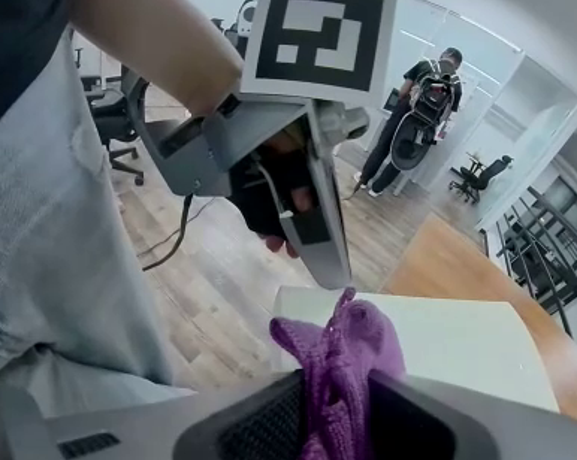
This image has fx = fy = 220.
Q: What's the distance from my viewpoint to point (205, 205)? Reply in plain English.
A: Somewhere near 148.0 centimeters.
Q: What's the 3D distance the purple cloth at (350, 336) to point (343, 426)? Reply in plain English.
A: Looks like 4.3 centimeters.
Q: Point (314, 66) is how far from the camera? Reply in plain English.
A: Close to 9.2 centimeters.
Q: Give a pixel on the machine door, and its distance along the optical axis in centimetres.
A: I can't find the machine door in this picture.
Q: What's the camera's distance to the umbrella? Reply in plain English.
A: I can't see the umbrella here.
